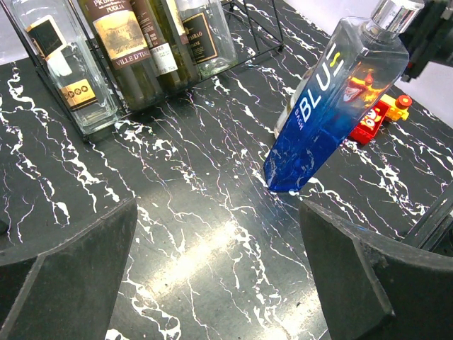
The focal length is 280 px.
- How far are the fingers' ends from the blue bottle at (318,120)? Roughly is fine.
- About 9 inches from the blue bottle at (318,120).
